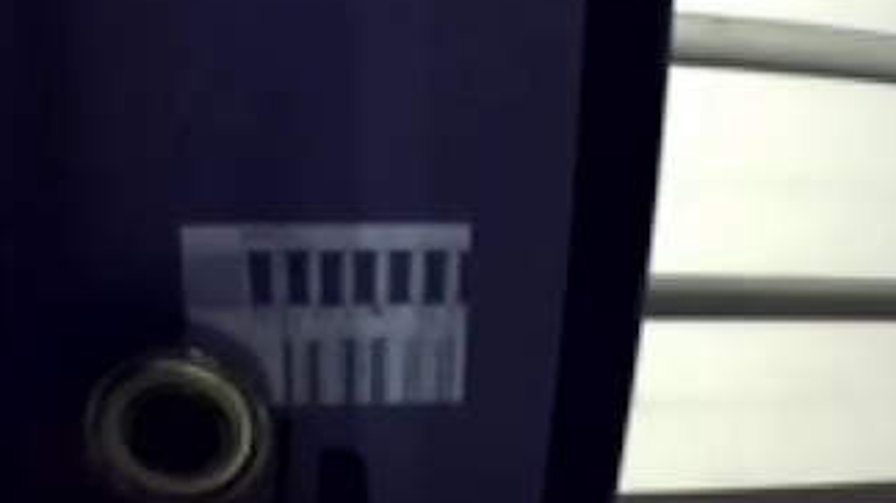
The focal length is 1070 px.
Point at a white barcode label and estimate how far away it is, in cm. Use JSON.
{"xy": [336, 299], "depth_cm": 18.8}
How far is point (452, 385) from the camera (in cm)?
19.6
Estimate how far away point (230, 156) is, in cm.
17.6
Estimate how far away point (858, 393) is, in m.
0.206
